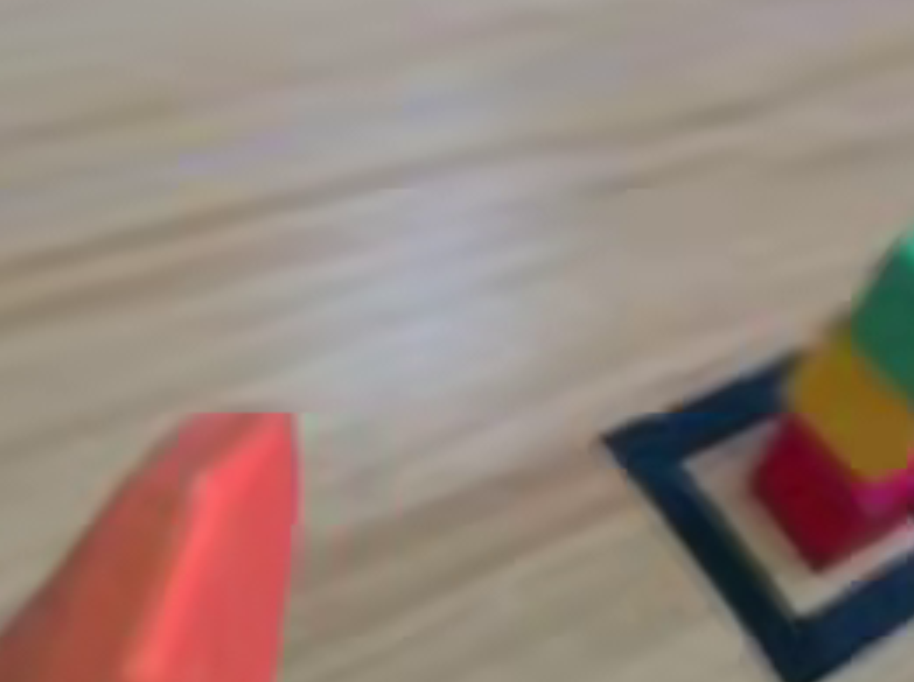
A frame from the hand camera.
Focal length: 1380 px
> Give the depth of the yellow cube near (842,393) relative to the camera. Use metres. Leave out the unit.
0.397
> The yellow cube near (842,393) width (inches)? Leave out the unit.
1.6
